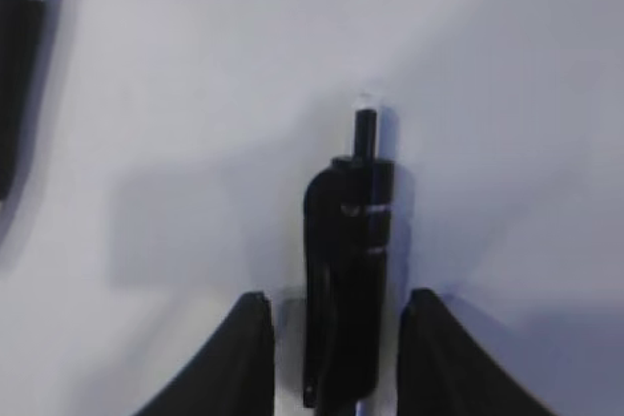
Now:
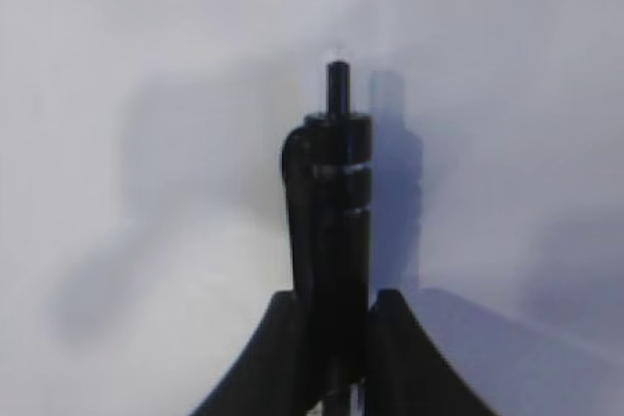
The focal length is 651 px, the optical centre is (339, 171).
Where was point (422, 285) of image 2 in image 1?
[509, 311]
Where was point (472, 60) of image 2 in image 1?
[573, 79]
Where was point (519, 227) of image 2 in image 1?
[615, 254]
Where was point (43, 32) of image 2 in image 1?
[140, 34]
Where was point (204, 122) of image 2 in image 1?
[294, 131]
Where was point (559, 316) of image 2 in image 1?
out of view
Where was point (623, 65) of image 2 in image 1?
out of view
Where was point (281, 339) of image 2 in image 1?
on the gripper
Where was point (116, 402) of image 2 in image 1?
out of view
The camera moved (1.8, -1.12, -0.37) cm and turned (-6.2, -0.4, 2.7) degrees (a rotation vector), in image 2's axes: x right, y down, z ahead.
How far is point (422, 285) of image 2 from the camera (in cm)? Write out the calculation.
Match in image 1: (509, 311)
Lens distortion: small
With the camera's turn undone = (509, 311) rotated by (6.2, 0.4, -2.7) degrees = (516, 231)
Shift in x = 516 - 422 = 94 px
Pixels from centre = 516 - 339 = 177 px
Depth = (focal length * move right - pixels from centre * move ahead) / shift = (651 * 1.8 - 177 * (-0.37)) / 94 = (1171.8 - (-65.49)) / 94 = 1237.29 / 94 = 13.2 cm
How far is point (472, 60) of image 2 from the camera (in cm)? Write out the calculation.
Match in image 1: (573, 79)
Lens distortion: small
With the camera's turn undone = (573, 79) rotated by (6.2, 0.4, -2.7) degrees = (577, -6)
Shift in x = 577 - 472 = 105 px
Pixels from centre = 577 - 339 = 238 px
Depth = (focal length * move right - pixels from centre * move ahead) / shift = (651 * 1.8 - 238 * (-0.37)) / 105 = (1171.8 - (-88.06)) / 105 = 1259.86 / 105 = 12.0 cm
